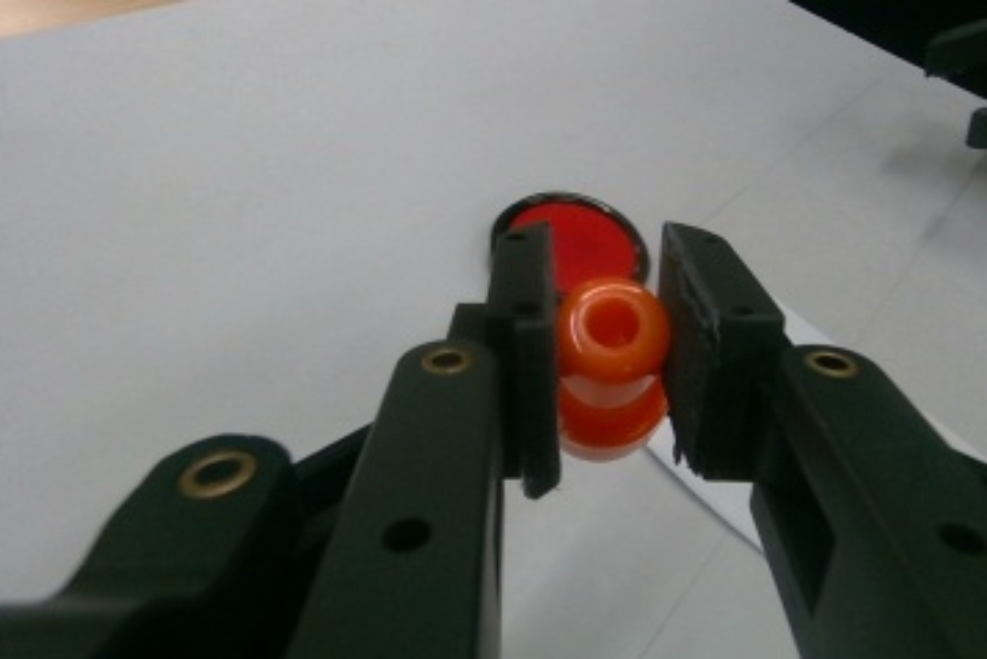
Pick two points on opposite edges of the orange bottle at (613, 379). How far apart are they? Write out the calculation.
Physical size ≈ 3.3 cm
Opposite edges: (613, 279), (613, 459)
Apparent size = 459 - 279 = 180 px
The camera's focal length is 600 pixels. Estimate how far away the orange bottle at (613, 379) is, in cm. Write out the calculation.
Depth = focal length × physical size / apparent size = 600 × 3.3 / 180 = 11.0 cm
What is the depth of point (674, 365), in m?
0.10
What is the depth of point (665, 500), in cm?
20.3
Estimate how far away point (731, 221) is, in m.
0.31
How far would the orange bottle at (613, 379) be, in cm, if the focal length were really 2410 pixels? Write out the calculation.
Depth = focal length × physical size / apparent size = 2410 × 3.3 / 180 = 44.2 cm
